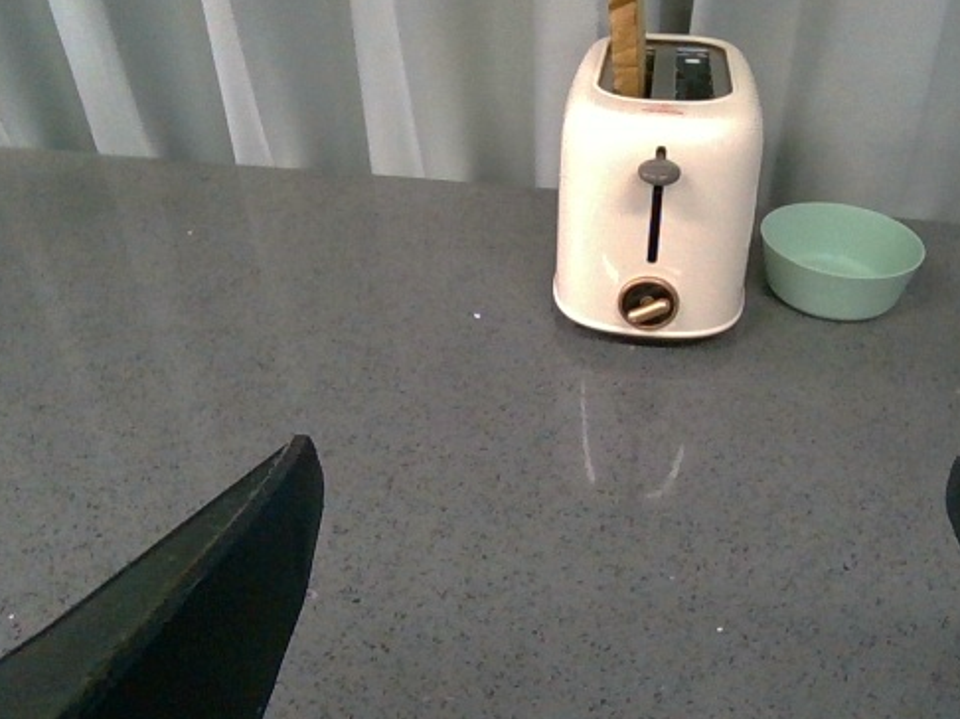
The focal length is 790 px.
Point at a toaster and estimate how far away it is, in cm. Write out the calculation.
Location: (658, 168)
Edges: (559, 181), (754, 191)
Size in the image = √((754 - 559)² + (191 - 181)²) = 195 px
Real size ≈ 12.2 cm
Depth = focal length · real size / size in the image = 790 · 12.2 / 195 = 49.4 cm
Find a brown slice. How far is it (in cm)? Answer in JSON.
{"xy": [627, 10], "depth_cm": 50.3}
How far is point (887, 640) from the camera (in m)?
0.351
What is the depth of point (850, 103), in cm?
69.0
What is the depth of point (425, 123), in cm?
75.0
